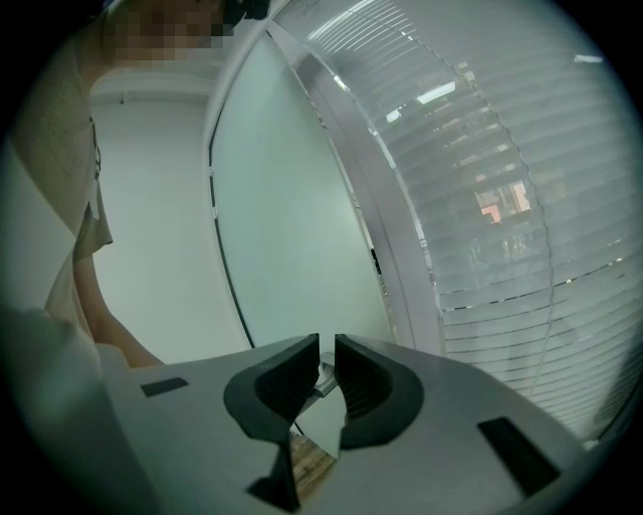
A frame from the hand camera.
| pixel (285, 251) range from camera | 0.378 m. |
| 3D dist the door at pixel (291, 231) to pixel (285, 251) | 0.059 m. |
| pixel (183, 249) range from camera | 0.812 m. |
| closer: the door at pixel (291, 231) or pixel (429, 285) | Pixel (429, 285). |
